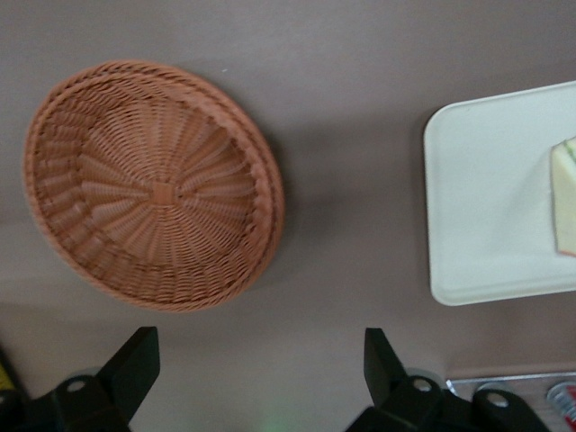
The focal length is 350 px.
the tray @ (486, 198) offset from gripper (L/R) = Right 25.2 cm.
the tray @ (486, 198) along-axis offset from fingertips = 26.8 cm.
vertical error from the gripper axis to the tray @ (486, 198), wrist view = Up 3.6 cm.
